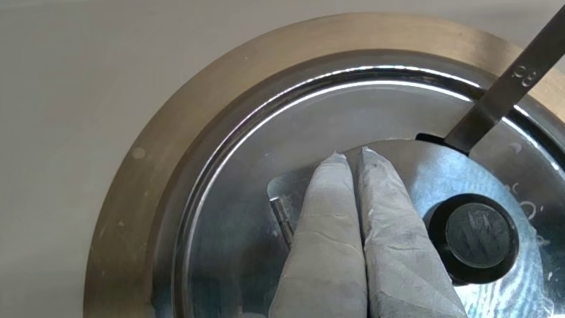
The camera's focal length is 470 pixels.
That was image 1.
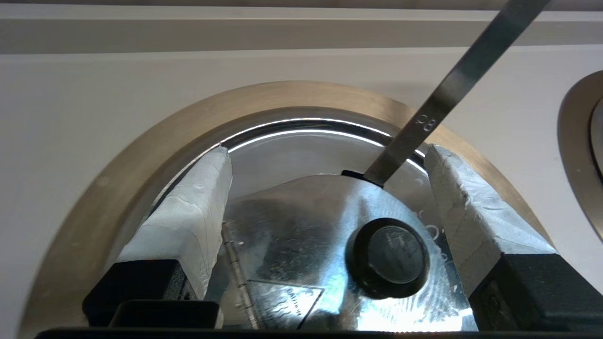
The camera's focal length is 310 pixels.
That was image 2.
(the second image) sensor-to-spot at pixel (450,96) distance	17 centimetres.
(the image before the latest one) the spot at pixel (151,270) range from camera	21 centimetres.
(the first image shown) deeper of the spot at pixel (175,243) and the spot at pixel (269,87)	The spot at pixel (269,87).
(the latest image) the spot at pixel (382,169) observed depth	20 centimetres.
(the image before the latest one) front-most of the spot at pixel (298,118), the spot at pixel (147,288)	The spot at pixel (147,288).
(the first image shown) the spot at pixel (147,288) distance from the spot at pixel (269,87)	12 centimetres.
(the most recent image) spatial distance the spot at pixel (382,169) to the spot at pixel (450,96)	6 centimetres.
